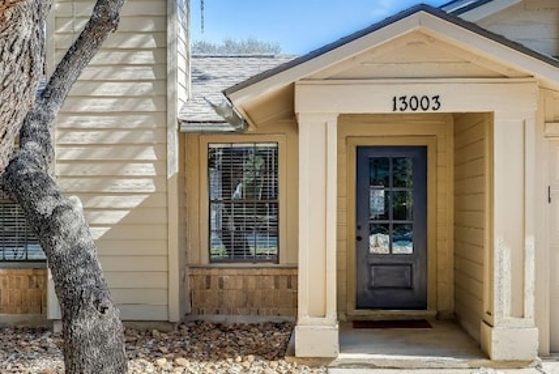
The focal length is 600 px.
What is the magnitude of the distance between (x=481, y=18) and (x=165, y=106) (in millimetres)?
3836

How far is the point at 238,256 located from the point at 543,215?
3792 millimetres

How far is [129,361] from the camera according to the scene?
588 cm

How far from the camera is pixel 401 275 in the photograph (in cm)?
767

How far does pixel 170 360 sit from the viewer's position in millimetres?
5966

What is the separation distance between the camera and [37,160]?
457 centimetres

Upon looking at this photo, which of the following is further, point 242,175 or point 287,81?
point 242,175

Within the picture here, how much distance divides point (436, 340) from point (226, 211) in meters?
3.11

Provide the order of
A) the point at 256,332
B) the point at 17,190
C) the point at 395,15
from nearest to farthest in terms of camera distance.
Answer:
the point at 17,190
the point at 395,15
the point at 256,332

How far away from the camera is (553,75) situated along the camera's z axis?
530cm

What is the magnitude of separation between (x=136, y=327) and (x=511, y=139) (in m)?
4.80

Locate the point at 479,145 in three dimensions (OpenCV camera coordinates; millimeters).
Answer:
(2078, -426, 6207)

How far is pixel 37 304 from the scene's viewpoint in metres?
7.76

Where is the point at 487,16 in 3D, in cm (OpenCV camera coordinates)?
(238, -194, 687)

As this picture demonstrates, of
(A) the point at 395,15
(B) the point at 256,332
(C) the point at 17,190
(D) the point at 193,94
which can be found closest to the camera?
(C) the point at 17,190

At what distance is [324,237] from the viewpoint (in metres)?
5.71

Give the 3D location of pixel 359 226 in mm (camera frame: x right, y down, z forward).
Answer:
(1026, 509, 7665)

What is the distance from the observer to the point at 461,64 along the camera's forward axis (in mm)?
5586

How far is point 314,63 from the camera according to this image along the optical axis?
555cm

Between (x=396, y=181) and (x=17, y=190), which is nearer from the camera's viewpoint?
(x=17, y=190)

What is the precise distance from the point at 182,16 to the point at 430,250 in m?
4.39

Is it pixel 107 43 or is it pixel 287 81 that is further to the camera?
pixel 107 43

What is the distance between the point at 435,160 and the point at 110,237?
4.13 meters
